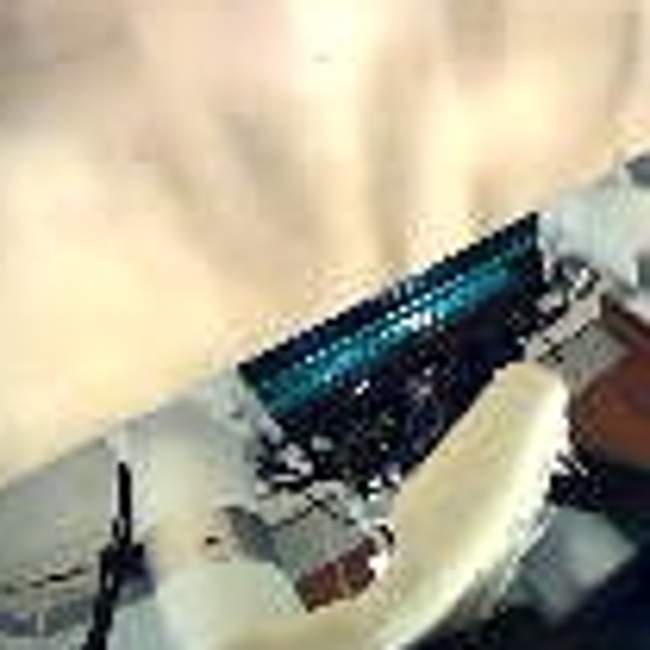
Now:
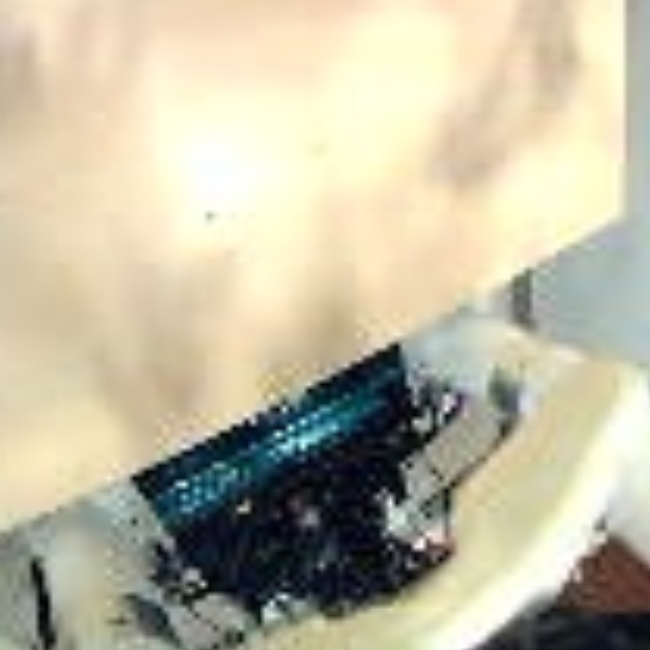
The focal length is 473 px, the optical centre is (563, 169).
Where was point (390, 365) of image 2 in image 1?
[523, 238]
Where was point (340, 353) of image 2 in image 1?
[474, 223]
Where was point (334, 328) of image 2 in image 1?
[468, 195]
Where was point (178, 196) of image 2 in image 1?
[283, 42]
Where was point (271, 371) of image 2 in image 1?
[397, 245]
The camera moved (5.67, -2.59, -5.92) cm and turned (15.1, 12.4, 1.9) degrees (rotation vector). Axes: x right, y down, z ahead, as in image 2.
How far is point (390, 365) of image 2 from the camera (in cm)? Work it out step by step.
Same point in image 1: (523, 238)
Lens distortion: too large to triangulate
Estimated depth ≈ 50.7 cm
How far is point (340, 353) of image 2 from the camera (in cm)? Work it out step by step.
Same point in image 1: (474, 223)
Lens distortion: too large to triangulate
Estimated depth ≈ 39.9 cm
